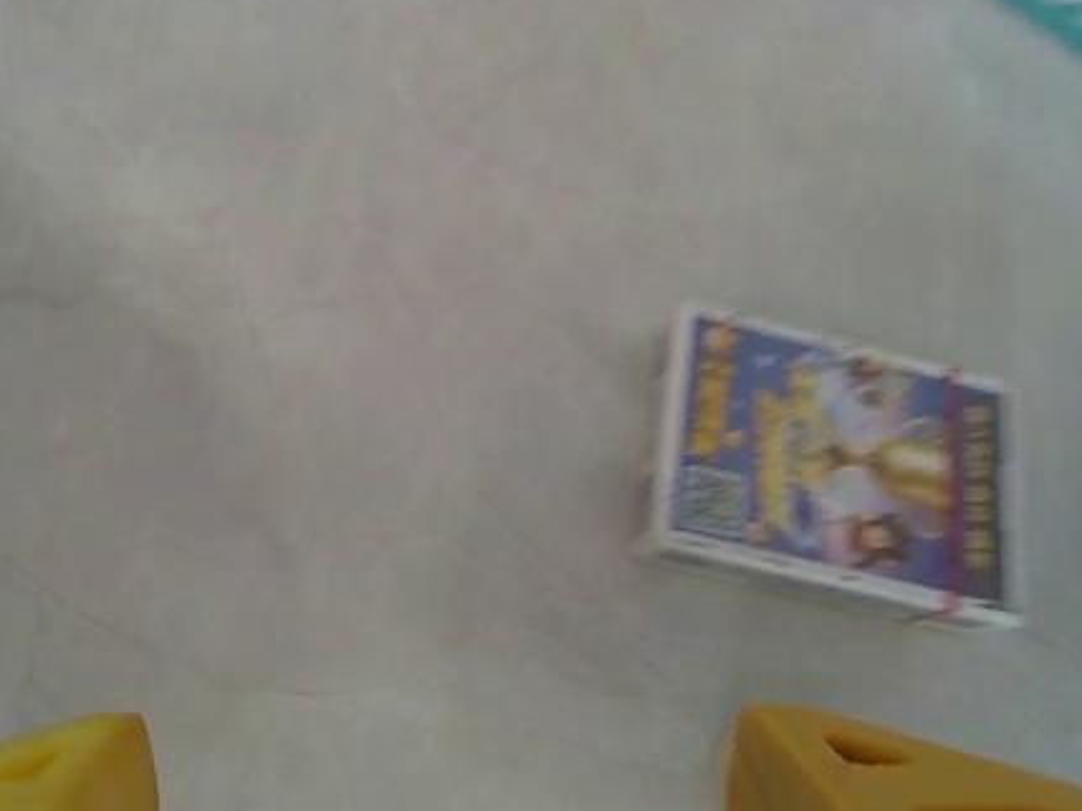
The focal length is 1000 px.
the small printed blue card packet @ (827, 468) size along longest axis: 3.4 in.
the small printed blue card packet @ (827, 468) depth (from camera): 8.9 in.
